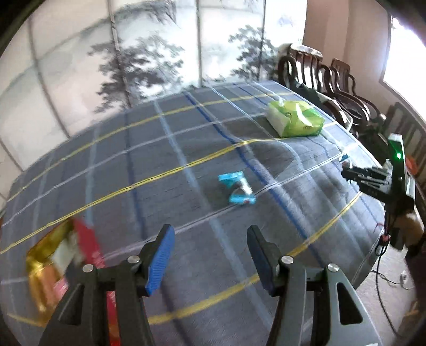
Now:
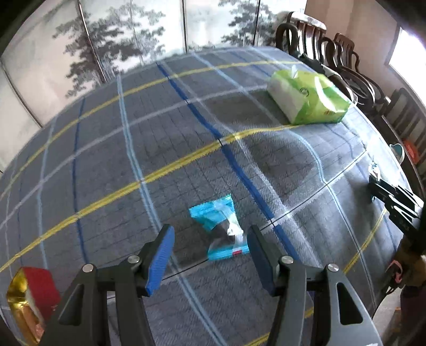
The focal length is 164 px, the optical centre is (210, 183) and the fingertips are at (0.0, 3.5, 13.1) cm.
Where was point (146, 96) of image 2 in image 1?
[182, 117]
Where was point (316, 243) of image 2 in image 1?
[299, 203]
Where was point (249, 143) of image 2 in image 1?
[252, 146]
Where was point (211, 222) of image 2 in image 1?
[231, 181]
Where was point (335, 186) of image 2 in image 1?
[311, 173]
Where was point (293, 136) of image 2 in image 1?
[280, 143]
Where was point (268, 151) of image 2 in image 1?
[264, 151]
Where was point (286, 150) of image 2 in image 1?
[275, 150]
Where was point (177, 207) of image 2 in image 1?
[210, 179]
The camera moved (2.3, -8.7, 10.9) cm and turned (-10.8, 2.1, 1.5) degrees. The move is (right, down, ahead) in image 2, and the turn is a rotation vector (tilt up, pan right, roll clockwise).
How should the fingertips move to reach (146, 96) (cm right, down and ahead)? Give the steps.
Same point in image 1: (182, 117)
Lens distortion: too large to triangulate
Depth: about 25.9 cm
Right of the camera: about -11.9 cm
Down from the camera: about -16.4 cm
Offset = (right, down, depth) - fingertips = (-11.9, -16.4, 25.9) - (0.0, 3.5, 13.1) = (-11.9, -19.9, 12.8) cm
Is that point where the fingertips would close? no
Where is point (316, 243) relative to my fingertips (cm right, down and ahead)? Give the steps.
Same point in image 1: (299, 203)
Lens distortion: too large to triangulate
Depth: about 14.9 cm
Right of the camera: about 12.1 cm
Down from the camera: about 6.8 cm
Offset = (right, down, depth) - fingertips = (12.1, 6.8, 14.9) - (0.0, 3.5, 13.1) = (12.1, 3.3, 1.8) cm
Is that point where the fingertips would close? no
